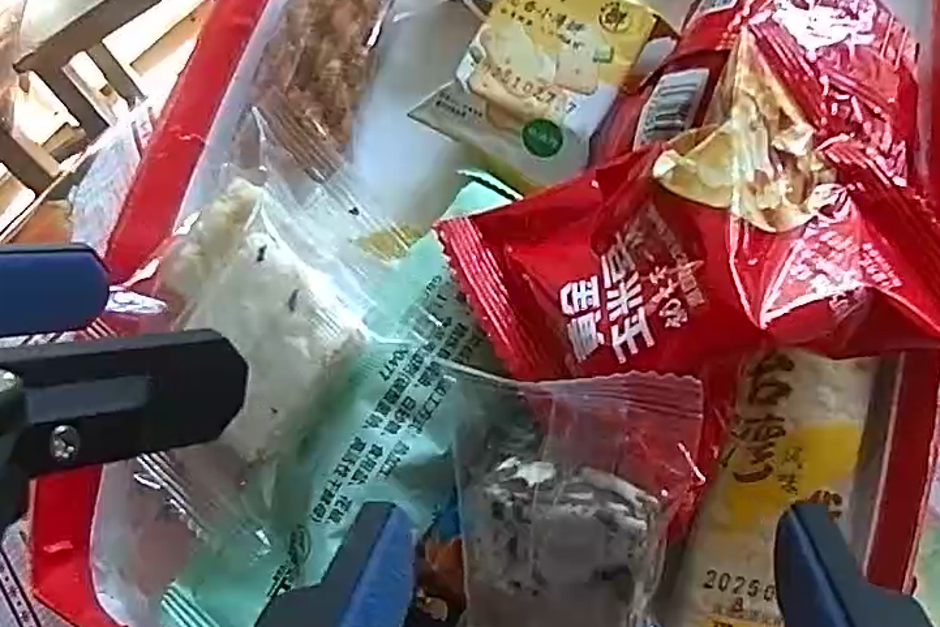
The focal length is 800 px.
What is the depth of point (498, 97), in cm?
18.8
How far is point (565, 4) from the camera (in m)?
0.193
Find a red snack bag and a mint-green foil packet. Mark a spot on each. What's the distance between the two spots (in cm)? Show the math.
Red snack bag: pixel (832, 39), depth ≈ 16.1 cm
Mint-green foil packet: pixel (383, 439), depth ≈ 15.6 cm
Difference across the image ≈ 12.6 cm
Depth difference = 16.1 - 15.6 = 0.5 cm
Straight-line distance = sqrt(difference across the image^2 + depth difference^2) = sqrt(12.6^2 + 0.5^2) = 12.6 cm
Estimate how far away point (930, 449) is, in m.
0.145
